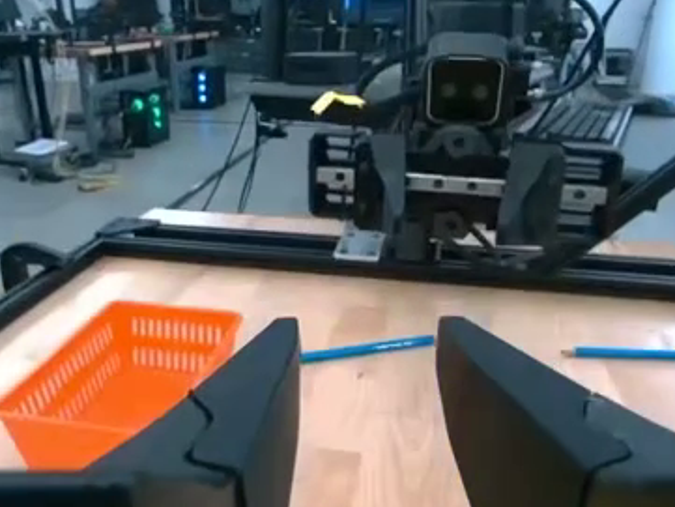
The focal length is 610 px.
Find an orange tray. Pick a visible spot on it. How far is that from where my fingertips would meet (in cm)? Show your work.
Where the fingertips would meet: pixel (374, 348), depth ≈ 11.0 cm
Orange tray: pixel (146, 350), depth ≈ 48.7 cm
Forward = object depth - fingertip depth = 48.7 - 11.0 = 37.7 cm
Right of the fingertips ≈ -14.9 cm
Down from the fingertips ≈ 6.8 cm
Distance = √(forward² + right² + down²) = √(37.7² + (-14.9)² + 6.8²) = 41.1 cm
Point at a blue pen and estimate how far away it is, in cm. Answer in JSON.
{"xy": [589, 352], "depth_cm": 51.7}
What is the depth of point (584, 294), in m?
0.62
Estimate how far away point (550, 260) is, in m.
0.64
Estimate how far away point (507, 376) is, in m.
0.08
